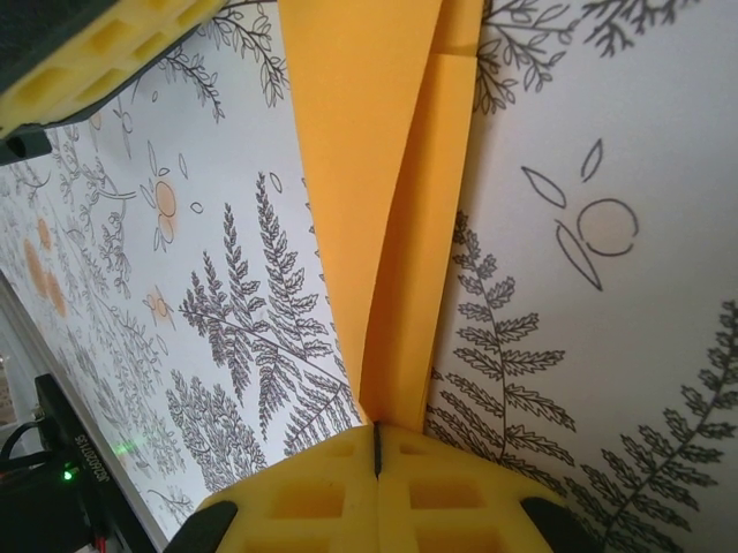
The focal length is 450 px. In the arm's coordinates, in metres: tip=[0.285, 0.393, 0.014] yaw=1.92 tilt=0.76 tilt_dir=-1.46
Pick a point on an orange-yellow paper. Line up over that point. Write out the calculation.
Orange-yellow paper: at (370, 80)
Going straight down, the gripper lands at: (387, 440)
Error right in the picture ≈ 0.001 m
Error up in the picture ≈ 0.071 m
Picture right, in the arm's axes = (cos(yaw), sin(yaw)) = (cos(1.92), sin(1.92)) = (-0.342, 0.940)
Picture up, in the arm's axes = (-sin(yaw), cos(yaw)) = (-0.940, -0.342)
Move = error right × picture right + error up × picture up = 0.001 × (-0.342, 0.940) + 0.071 × (-0.940, -0.342) = (-0.067, -0.023) m
New position = tip + move = (0.285, 0.393) + (-0.067, -0.023) = (0.218, 0.370) m
Length of the move = √((-0.067)² + (-0.023)²) = 0.071 m
Lined up before the move (within 0.02 m)? 0.071 ≥ 0.02, so no
